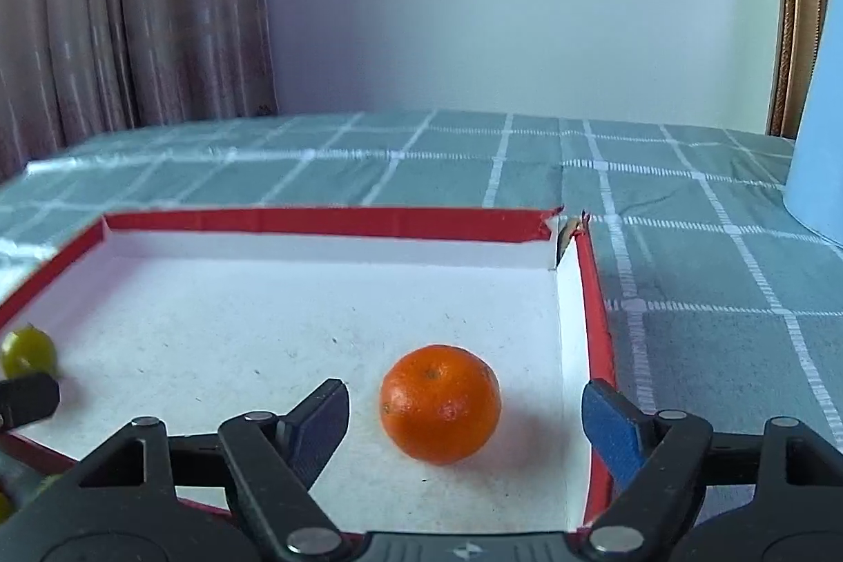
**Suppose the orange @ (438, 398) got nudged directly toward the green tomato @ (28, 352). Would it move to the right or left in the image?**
left

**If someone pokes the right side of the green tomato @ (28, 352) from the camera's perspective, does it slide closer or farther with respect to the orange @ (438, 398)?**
farther

